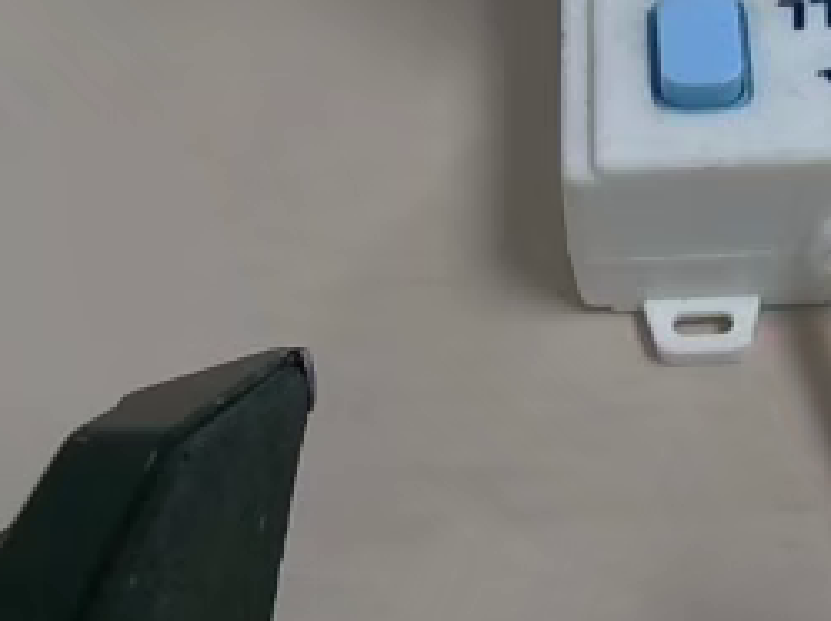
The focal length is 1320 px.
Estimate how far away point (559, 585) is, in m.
0.168
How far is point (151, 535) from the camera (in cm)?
7.1
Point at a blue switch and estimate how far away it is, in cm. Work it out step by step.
Location: (695, 28)
Edge pixels: (652, 48), (749, 48)
Size in pixels = 749 - 652 = 97 px
Physical size ≈ 1.3 cm
Depth = focal length * physical size / size in pixels = 1320 * 1.3 / 97 = 17.7 cm
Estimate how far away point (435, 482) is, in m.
0.177
